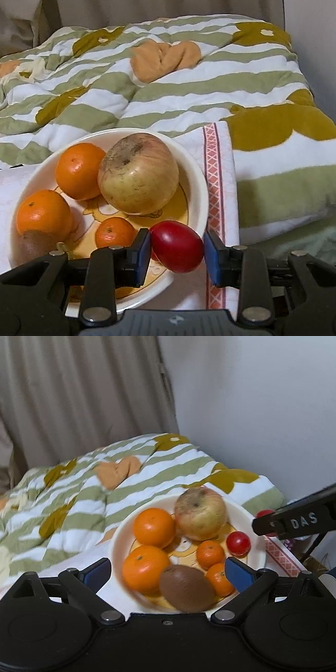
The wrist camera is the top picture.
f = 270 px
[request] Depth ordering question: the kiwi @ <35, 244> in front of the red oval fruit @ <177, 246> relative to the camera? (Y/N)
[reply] N.
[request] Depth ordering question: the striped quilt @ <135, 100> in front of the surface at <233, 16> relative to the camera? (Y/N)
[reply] Y.
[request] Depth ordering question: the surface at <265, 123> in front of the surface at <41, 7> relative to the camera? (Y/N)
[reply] Y.
